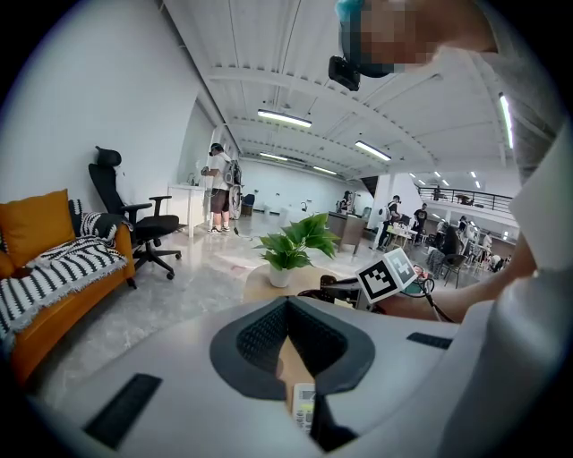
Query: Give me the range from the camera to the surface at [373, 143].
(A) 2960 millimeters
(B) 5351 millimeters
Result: A
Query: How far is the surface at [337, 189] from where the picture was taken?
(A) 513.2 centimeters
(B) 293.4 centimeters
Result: A
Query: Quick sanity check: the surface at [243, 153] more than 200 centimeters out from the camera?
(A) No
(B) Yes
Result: B
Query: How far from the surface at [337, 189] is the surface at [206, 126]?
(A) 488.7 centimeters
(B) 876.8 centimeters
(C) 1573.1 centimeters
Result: A
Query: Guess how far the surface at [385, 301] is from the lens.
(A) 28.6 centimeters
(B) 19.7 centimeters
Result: B
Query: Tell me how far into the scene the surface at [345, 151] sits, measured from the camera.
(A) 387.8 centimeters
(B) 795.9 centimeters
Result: A
